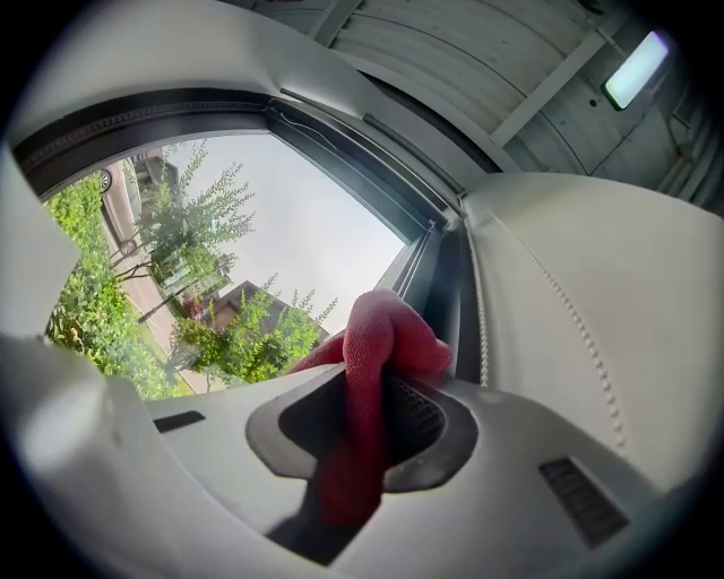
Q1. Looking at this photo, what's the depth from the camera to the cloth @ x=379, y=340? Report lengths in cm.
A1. 9.5

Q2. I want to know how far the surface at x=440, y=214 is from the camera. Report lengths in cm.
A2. 38.7

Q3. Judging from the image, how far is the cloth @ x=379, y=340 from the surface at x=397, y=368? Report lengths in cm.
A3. 2.0

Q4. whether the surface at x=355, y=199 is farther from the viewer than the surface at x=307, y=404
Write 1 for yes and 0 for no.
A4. 1

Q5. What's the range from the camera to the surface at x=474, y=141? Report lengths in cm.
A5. 70.6

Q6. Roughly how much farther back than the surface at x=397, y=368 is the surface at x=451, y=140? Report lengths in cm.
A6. 63.5

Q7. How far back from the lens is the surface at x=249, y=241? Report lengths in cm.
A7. 253.9

